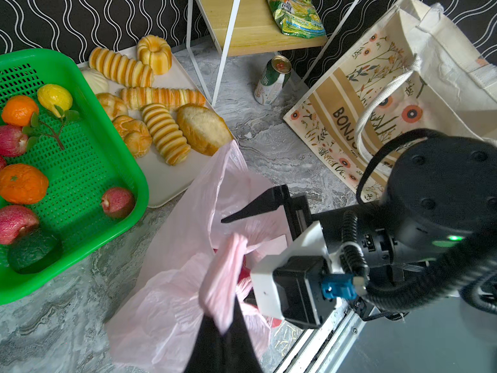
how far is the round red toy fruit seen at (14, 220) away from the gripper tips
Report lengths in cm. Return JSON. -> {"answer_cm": 41.3}
